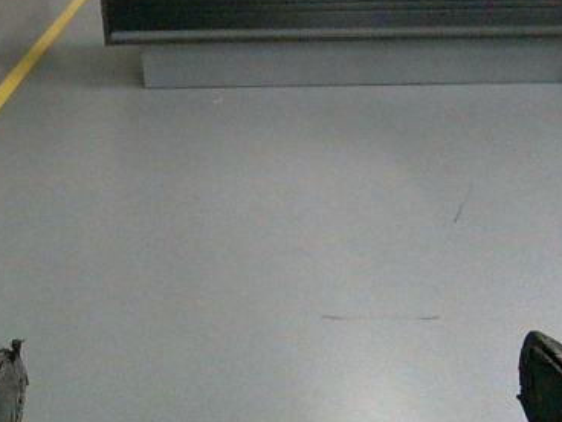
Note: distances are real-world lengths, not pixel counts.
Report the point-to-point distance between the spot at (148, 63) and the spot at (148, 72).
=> approx. 0.03 metres
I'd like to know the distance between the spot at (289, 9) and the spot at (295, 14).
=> approx. 0.02 metres
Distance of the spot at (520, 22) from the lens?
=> approx. 1.73 metres
